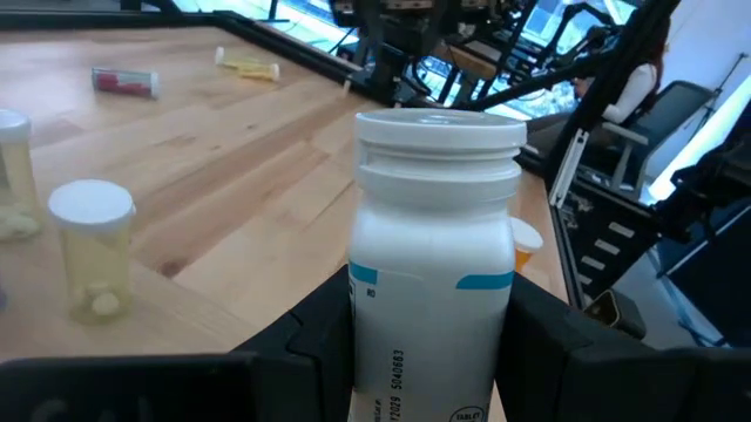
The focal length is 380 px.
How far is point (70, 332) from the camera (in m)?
0.165
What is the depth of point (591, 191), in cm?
69.9
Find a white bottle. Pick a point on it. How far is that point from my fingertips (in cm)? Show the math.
Where the fingertips would meet: at (414, 281), depth ≈ 11.0 cm
White bottle: at (437, 169), depth ≈ 7.3 cm
Ahead = object depth − fingertip depth = 7.3 − 11.0 = -3.7 cm
Right of the fingertips ≈ 0.1 cm
Down from the fingertips ≈ -2.8 cm
Straight-line distance = √(ahead² + right² + down²) = √((-3.7)² + 0.1² + (-2.8)²) = 4.6 cm
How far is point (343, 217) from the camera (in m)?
0.387
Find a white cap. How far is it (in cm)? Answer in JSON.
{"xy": [89, 204], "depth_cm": 14.4}
